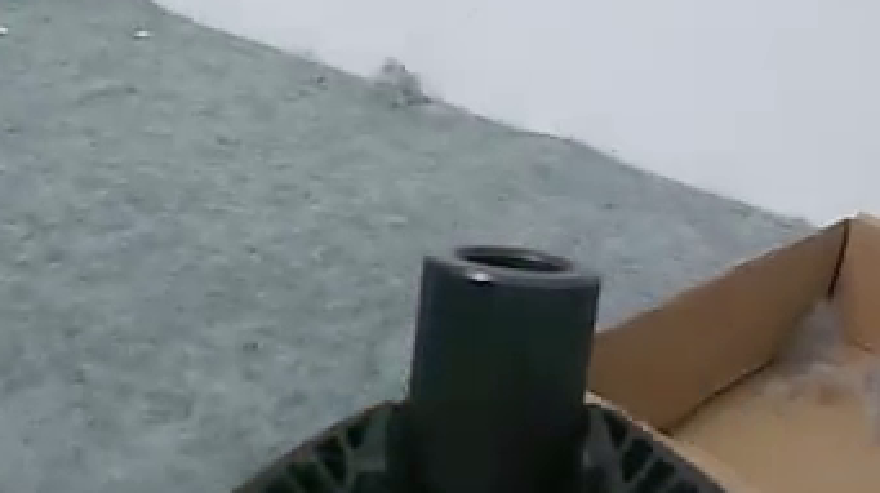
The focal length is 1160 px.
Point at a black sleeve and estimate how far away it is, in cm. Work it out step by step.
Pixel: (499, 411)
Edge pixels: (406, 421), (580, 441)
Span in the image = sqrt((580 - 406)^2 + (441 - 421)^2) = 175 px
Real span: about 1.8 cm
Distance from the camera = focal length * real span / span in the image = 1160 * 1.8 / 175 = 11.9 cm
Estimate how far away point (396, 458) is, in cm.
12.0
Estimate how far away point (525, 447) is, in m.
0.118
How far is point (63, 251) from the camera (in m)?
0.374
